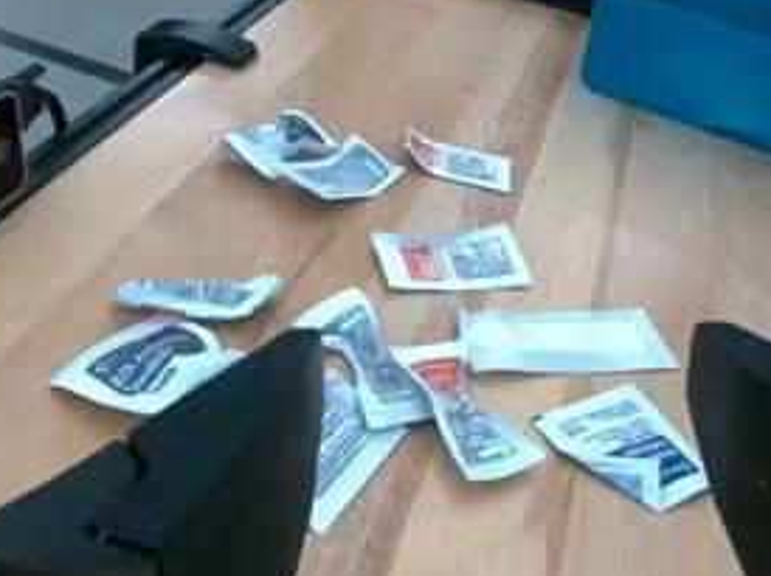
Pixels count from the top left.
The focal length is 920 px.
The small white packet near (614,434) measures 5 centimeters across.
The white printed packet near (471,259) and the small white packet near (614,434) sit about 10 centimeters from each other.
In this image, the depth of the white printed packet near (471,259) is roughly 39 centimeters.
